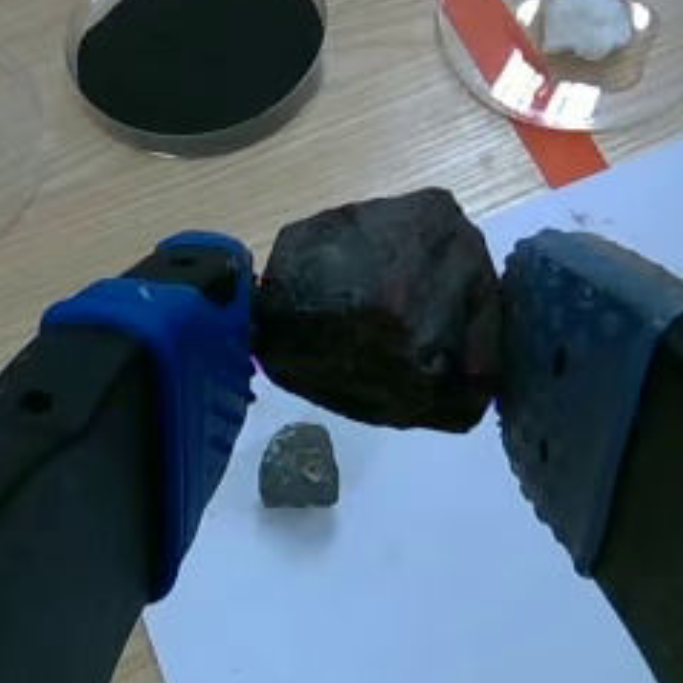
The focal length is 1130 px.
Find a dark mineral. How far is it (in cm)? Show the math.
Location: (377, 305)
Endpoints: (253, 309), (500, 309)
Span in pixels = 500 - 253 = 247 px
True span: about 3.0 cm
Depth = focal length * true span / span in pixels = 1130 * 3.0 / 247 = 13.7 cm
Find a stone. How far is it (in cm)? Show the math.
Location: (302, 457)
Endpoints: (298, 423), (298, 506)
Span in pixels = 506 - 423 = 83 px
True span: about 2.2 cm
Depth = focal length * true span / span in pixels = 1130 * 2.2 / 83 = 30.0 cm
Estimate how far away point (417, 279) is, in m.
0.13
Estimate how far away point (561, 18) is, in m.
0.36
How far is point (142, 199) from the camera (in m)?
0.36
